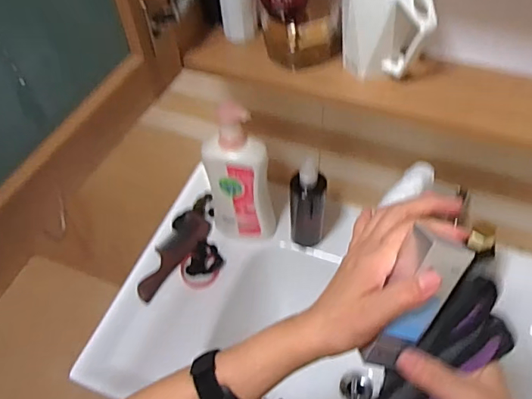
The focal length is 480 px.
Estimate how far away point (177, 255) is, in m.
0.83
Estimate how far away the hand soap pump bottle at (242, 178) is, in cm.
74.6
